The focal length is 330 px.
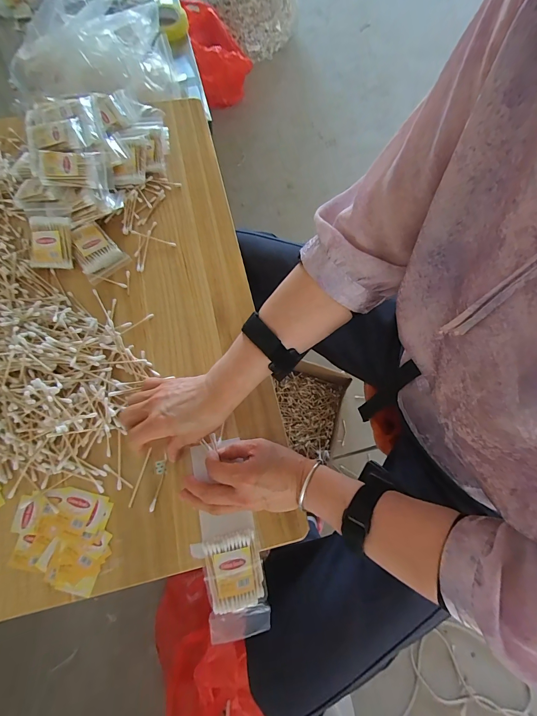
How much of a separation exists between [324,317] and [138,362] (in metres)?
0.256

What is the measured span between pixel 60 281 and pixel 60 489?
287 mm

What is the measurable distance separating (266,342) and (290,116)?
129.6 cm

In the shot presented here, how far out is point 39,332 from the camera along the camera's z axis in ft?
1.400

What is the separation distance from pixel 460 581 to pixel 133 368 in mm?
404

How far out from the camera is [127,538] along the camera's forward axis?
37.6 cm

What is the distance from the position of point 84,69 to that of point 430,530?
903mm

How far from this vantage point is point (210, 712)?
0.581 metres

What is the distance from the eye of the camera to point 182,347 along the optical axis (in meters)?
0.461

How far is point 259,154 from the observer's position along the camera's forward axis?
1.204 metres

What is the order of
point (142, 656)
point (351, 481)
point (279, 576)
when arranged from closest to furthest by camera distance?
point (351, 481), point (279, 576), point (142, 656)

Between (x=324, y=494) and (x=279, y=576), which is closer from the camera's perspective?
(x=324, y=494)

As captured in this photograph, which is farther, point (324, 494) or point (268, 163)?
point (268, 163)

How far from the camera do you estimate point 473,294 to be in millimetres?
227

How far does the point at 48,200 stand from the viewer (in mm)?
479

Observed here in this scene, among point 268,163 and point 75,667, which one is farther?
point 268,163

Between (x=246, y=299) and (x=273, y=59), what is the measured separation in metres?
1.396

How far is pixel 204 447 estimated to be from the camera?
1.339 ft

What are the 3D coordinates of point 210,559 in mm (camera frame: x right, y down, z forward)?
(-64, 226, 369)

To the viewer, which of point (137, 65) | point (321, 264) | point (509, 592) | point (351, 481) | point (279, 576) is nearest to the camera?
point (509, 592)

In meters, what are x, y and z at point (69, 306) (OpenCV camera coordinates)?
(-0.280, -0.073, 0.465)

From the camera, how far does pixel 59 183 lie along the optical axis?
473 mm

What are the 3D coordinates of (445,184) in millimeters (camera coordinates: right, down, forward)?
(117, -114, 217)
